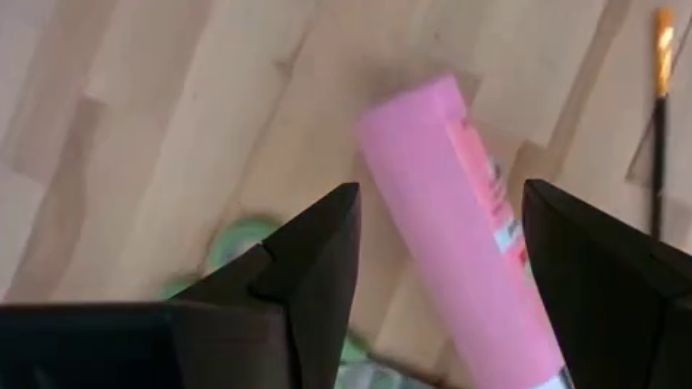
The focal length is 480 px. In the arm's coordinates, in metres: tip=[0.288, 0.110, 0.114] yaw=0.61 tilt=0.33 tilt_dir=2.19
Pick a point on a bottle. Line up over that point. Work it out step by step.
Bottle: at (451, 211)
Where the gripper would land: (431, 168)
Gap right in the picture: about 0.009 m
Gap up in the picture: about -0.017 m
Picture right, in the arm's axes = (cos(yaw), sin(yaw)) = (cos(0.61), sin(0.61)) = (0.820, 0.573)
Picture up, in the arm's axes = (-sin(yaw), cos(yaw)) = (-0.573, 0.820)
Move = gap right * picture right + gap up * picture up = 0.009 * (0.820, 0.573) + (-0.017) * (-0.573, 0.820) = (0.017, -0.009) m
New position = tip + move = (0.288, 0.110) + (0.017, -0.009) = (0.305, 0.101) m
Distance to move = sqrt(0.017^2 + (-0.009)^2) = 0.019 m
Lined up to begin with (within 0.02 m)? 0.019 < 0.02, so yes
